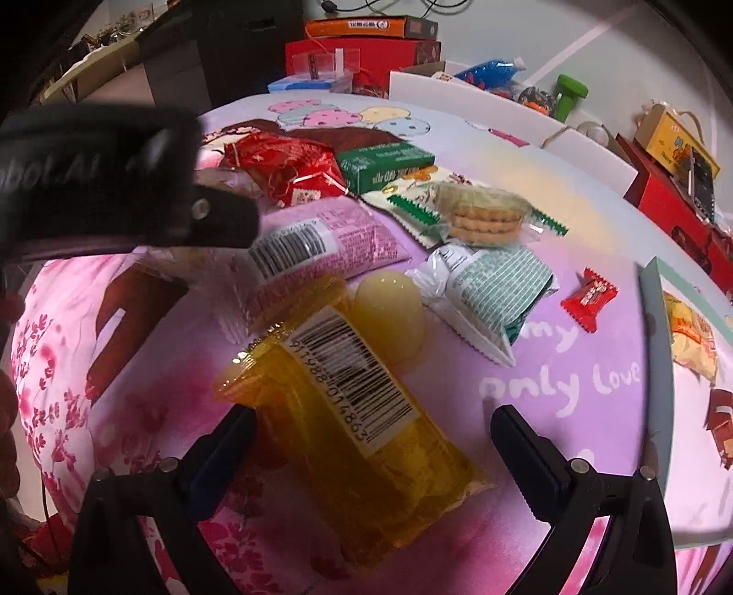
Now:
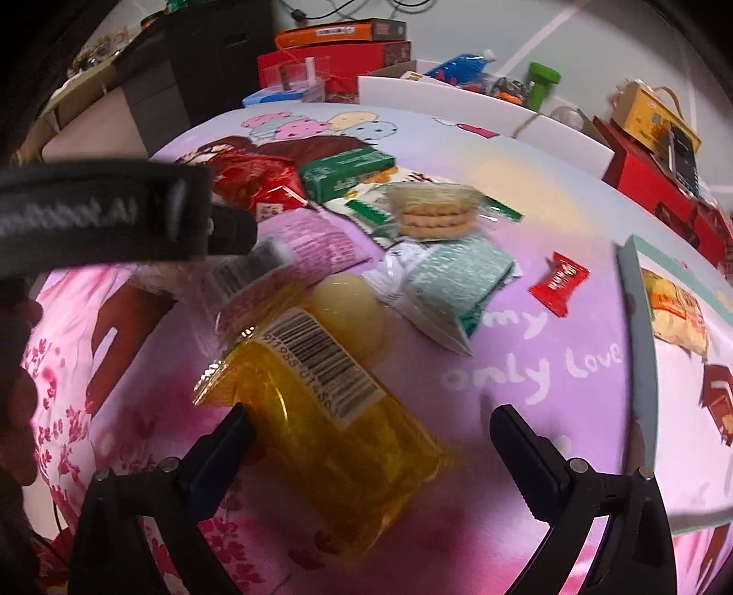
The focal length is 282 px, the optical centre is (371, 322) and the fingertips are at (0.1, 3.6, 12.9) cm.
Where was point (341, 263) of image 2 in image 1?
[382, 259]
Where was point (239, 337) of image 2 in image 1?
[269, 328]
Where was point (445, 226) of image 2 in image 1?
[495, 232]
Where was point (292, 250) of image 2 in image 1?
[337, 238]
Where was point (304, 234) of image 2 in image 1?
[349, 223]
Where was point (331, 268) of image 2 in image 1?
[372, 263]
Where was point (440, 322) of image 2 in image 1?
[485, 330]
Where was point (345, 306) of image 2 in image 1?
[391, 303]
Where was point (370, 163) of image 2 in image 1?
[411, 158]
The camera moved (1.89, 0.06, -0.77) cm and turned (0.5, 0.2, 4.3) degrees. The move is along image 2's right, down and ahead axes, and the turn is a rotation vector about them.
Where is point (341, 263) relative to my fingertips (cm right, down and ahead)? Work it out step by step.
Match in image 1: (382, 259)
Lens distortion: small
Without the rotation = (382, 259) rotated by (-0.5, -0.2, -4.3) degrees = (376, 261)
Disparity in x = 376 - 341 = 35 px
Pixels from centre = 376 - 371 = 5 px
Depth = (focal length * move right - pixels from centre * move ahead) / disparity = (282 * 1.89 - 5 * (-0.77)) / 35 = (532.98 - (-3.85)) / 35 = 536.83 / 35 = 15.3 cm
Right of the camera = (x - centre x) * depth / focal length = (341 - 371) * 15.3 / 282 = -1.6 cm
Down from the camera = (y - centre y) * depth / focal length = (263 - 322) * 15.3 / 282 = -3.2 cm
Offset = (right, down, depth) - fingertips = (-1.6, -3.2, 15.3) - (0.1, 3.6, 12.9) = (-1.7, -6.8, 2.4) cm
Would closing now pinch that exact spot? no
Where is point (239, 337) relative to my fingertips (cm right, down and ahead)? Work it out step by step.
Match in image 1: (269, 328)
Lens distortion: too large to triangulate
Estimated depth ~ 11.5 cm
Right of the camera ~ -5.8 cm
Down from the camera ~ 0.6 cm
Offset = (right, down, depth) - fingertips = (-5.8, 0.6, 11.5) - (0.1, 3.6, 12.9) = (-5.9, -3.0, -1.4) cm
Would closing now pinch that exact spot? no
